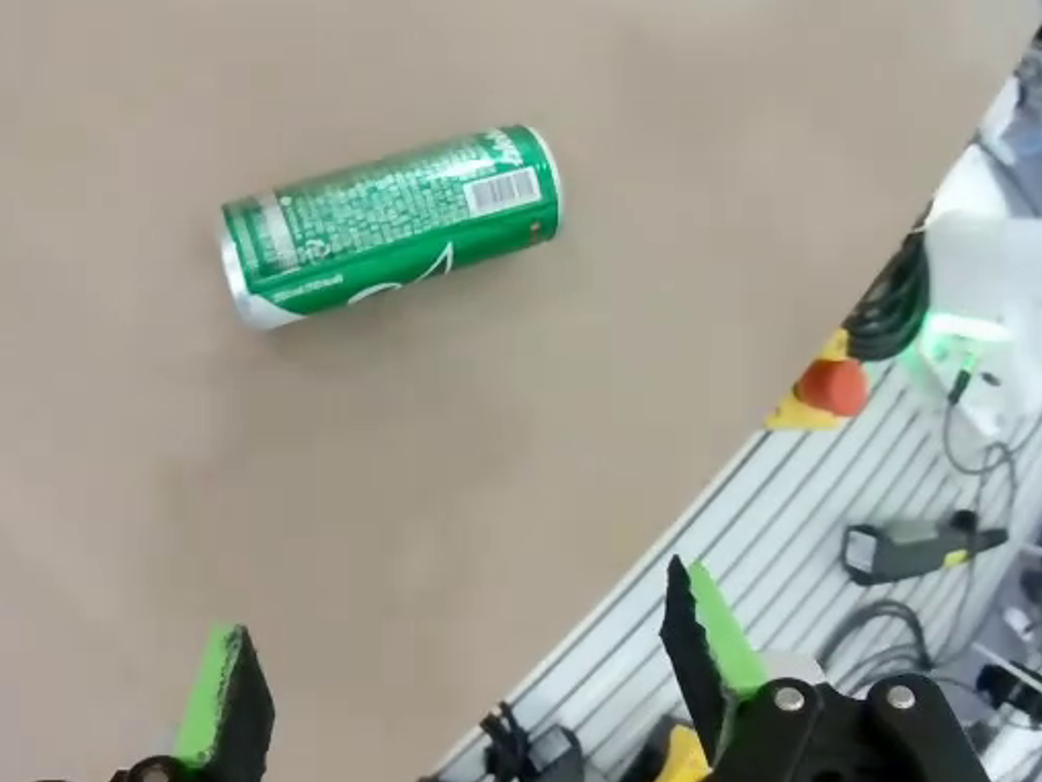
From the image, the width of the green can is estimated at 0.05 metres.
Judging from the image, the green can is about 0.13 metres long.
